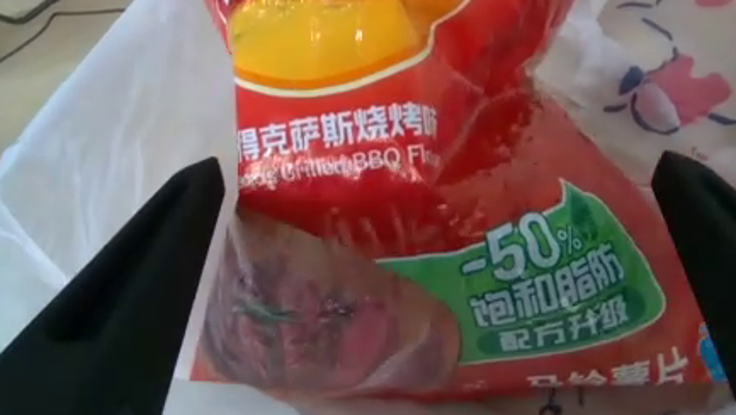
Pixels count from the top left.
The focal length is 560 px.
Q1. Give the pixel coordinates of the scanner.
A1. I can't see the scanner here.

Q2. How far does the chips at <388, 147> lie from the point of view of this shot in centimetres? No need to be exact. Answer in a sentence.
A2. The camera is 10 cm from the chips at <388, 147>.

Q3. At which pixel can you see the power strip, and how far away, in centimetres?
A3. I don't see the power strip anywhere in the frame.

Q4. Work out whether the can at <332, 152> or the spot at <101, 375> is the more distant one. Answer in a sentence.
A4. I can't spot any can.

